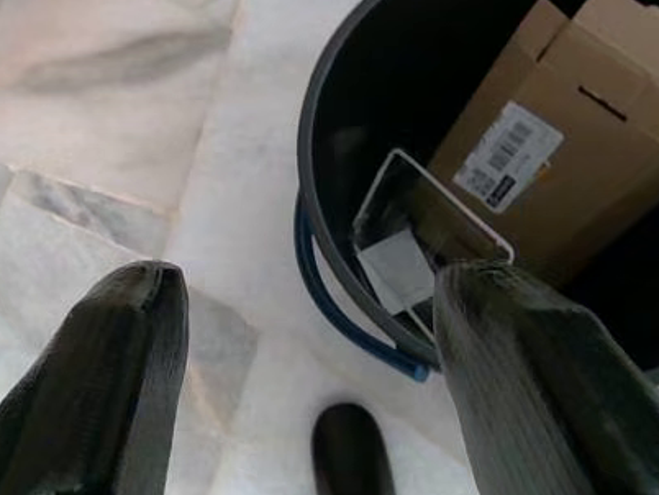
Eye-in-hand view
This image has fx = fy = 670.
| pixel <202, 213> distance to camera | 70.4 cm |
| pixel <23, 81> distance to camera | 74.8 cm |
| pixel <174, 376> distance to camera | 9.3 cm |
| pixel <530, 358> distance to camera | 7.3 cm |
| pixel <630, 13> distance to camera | 45.2 cm |
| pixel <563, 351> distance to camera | 7.1 cm |
